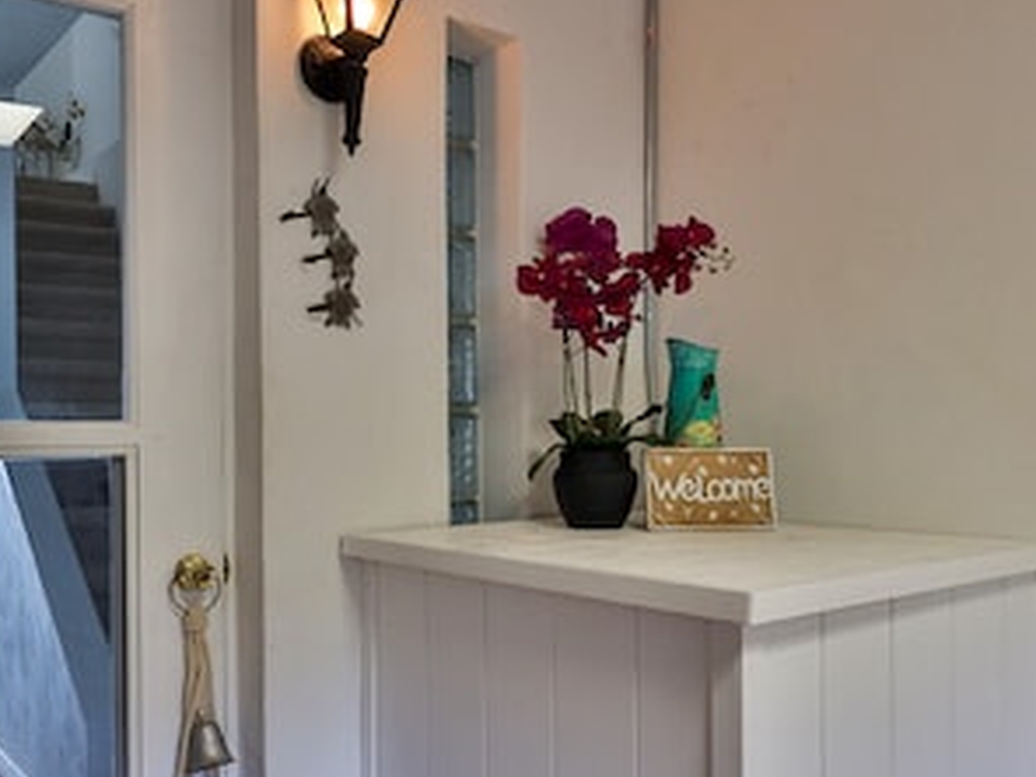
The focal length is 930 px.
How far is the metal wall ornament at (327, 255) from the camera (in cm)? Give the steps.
Edges: (312, 185), (354, 327)
Actual size ≈ 27.1 cm
Apparent size = √((354 − 312)² + (327 − 185)²) = 148 px
Distance from the camera = focal length × actual size ÷ apparent size = 930 × 27.1 ÷ 148 = 170.3 cm
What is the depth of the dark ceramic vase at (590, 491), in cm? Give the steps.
Edges: (595, 443), (595, 530)
Actual size ≈ 15.8 cm
Apparent size = 530 − 443 = 87 px
Distance from the camera = focal length × actual size ÷ apparent size = 930 × 15.8 ÷ 87 = 168.9 cm
